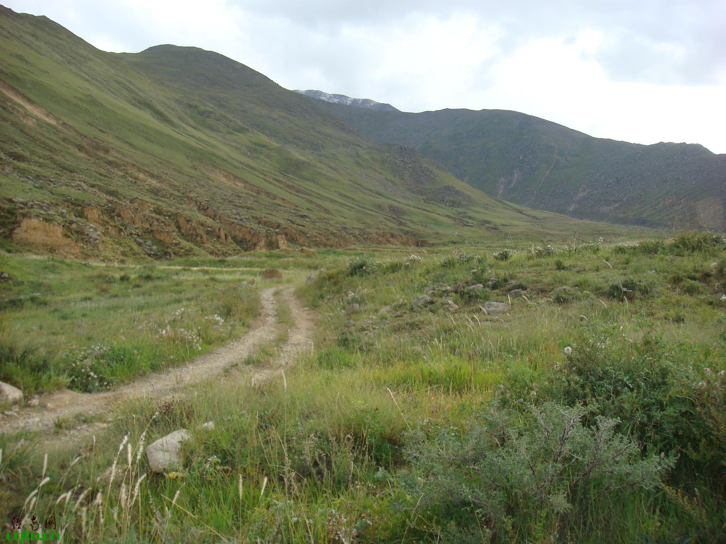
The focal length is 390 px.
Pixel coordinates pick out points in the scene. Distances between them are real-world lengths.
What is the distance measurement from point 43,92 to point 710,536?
67730 mm

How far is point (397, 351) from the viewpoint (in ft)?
20.5

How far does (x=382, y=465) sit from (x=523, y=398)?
132 cm

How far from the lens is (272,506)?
2.28 meters

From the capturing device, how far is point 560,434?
2.27m

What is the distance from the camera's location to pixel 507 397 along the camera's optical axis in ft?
11.1

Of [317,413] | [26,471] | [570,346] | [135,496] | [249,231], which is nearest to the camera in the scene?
[135,496]

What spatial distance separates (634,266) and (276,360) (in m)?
7.88

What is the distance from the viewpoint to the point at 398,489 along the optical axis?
235 centimetres

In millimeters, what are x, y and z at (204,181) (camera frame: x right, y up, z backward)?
(-23703, 13450, -58469)

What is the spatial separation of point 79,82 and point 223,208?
38294mm

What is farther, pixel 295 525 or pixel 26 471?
pixel 26 471

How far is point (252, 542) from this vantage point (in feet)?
6.56

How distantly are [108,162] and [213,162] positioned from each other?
2539cm

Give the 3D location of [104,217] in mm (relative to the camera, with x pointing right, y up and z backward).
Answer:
(-21975, 4618, -33281)

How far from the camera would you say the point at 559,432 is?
7.47 ft

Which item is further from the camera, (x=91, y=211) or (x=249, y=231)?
(x=249, y=231)

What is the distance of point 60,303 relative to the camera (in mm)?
14195

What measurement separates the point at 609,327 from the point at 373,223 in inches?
2744

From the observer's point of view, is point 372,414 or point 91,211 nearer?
point 372,414

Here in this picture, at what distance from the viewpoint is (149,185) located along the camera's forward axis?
45.8m

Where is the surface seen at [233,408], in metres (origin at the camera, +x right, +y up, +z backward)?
(-1.20, -1.27, -3.64)

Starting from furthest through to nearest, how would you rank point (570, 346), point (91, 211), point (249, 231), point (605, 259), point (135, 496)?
point (249, 231)
point (91, 211)
point (605, 259)
point (570, 346)
point (135, 496)
